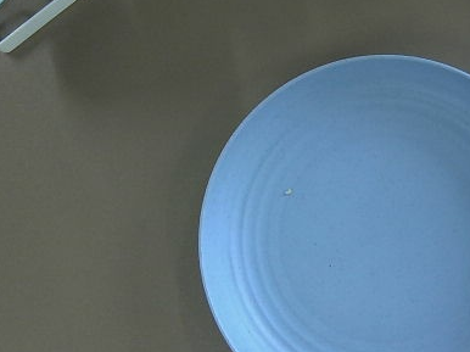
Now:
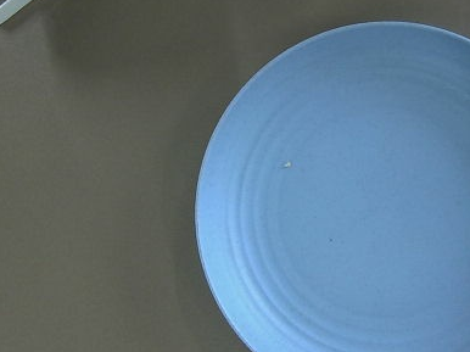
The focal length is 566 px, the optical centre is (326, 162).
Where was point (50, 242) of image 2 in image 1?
[58, 266]
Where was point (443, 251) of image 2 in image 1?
[440, 278]
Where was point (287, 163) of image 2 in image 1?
[288, 191]
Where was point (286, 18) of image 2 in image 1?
[288, 48]
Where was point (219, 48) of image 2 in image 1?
[222, 76]
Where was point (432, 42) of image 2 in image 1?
[430, 73]
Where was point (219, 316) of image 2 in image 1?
[222, 338]
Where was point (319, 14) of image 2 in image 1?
[320, 43]
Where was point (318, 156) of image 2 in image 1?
[318, 184]
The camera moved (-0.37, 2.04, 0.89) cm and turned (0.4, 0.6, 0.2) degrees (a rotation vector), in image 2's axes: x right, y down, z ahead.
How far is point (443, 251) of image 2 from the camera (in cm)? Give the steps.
Same point in image 1: (440, 278)
Lens distortion: small
With the camera's turn undone = (440, 278) rotated by (-0.4, -0.6, -0.2) degrees = (434, 281)
Disparity in y = 281 - 251 = 30 px
Pixels from centre = 281 - 162 = 119 px
Depth = (focal length * move down - pixels from centre * move ahead) / disparity = (566 * 2.04 - 119 * 0.89) / 30 = (1154.64 - 105.91) / 30 = 1048.73 / 30 = 35.0 cm
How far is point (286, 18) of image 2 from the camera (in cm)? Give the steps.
Same point in image 1: (288, 48)
Lens distortion: small
With the camera's turn undone = (288, 48) rotated by (-0.4, -0.6, -0.2) degrees = (282, 52)
Disparity in y = 52 - 18 = 34 px
Pixels from centre = 52 - 162 = -110 px
Depth = (focal length * move down - pixels from centre * move ahead) / disparity = (566 * 2.04 - (-110) * 0.89) / 34 = (1154.64 - (-97.9)) / 34 = 1252.54 / 34 = 36.8 cm
